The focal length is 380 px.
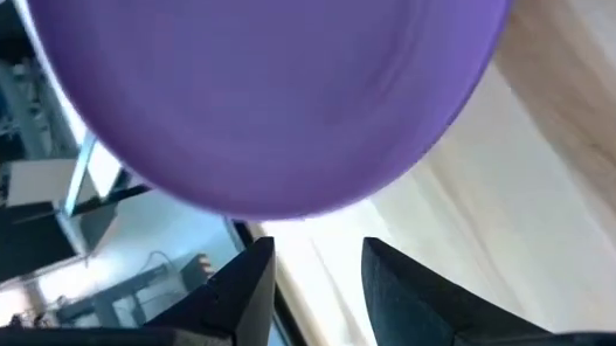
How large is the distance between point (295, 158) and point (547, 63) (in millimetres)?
155

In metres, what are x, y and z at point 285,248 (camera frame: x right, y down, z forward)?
(-0.025, 0.084, 0.419)

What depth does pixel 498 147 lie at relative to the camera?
245 millimetres

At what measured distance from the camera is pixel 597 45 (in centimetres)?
20.2

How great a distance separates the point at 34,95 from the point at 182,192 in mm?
3617

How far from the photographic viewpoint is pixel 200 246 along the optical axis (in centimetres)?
237.5

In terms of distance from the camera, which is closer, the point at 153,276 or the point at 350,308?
the point at 350,308

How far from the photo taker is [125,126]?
0.577ft

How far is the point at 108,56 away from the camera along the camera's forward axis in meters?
0.178

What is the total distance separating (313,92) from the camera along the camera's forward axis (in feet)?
0.566

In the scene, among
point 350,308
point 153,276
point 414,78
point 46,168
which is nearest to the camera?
point 414,78

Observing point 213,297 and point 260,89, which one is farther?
point 260,89

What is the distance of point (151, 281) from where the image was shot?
2.908 metres

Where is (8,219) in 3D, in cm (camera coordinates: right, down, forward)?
(-284.5, 43.6, 340.6)

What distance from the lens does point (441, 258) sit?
29.1 cm

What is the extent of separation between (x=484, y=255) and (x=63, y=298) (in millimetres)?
4775

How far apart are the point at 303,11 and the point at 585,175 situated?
0.180 m

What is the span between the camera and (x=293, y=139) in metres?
0.178

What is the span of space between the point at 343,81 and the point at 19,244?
437.5cm

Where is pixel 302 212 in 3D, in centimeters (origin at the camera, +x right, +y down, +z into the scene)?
(-0.3, 1.7, 16.3)

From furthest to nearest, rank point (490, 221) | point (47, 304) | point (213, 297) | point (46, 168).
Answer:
point (47, 304) → point (46, 168) → point (490, 221) → point (213, 297)

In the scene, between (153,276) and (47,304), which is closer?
(153,276)

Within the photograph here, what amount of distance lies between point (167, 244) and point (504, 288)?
275.5 centimetres
